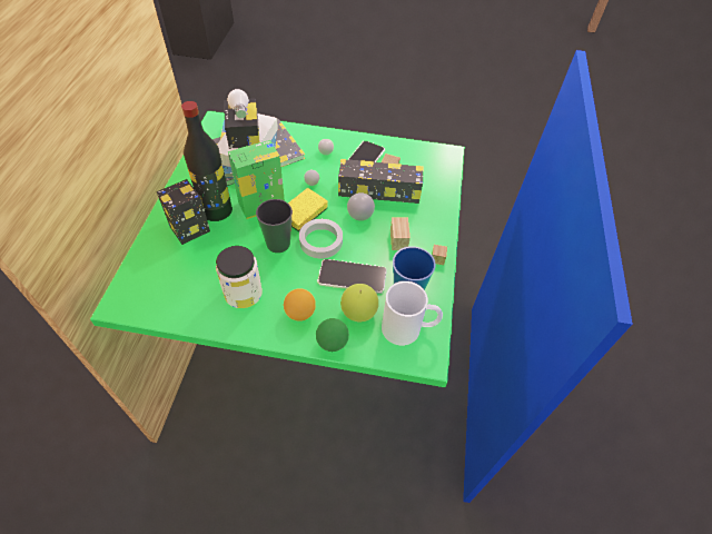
The box at 241,126 sits 124.5 centimeters from the camera.
The distance from the camera to the block at 399,233 comes out to 117.8 centimeters.
The distance separating the spot at pixel 197,325 and the mug at 406,303 is roughly 43.6 centimeters.
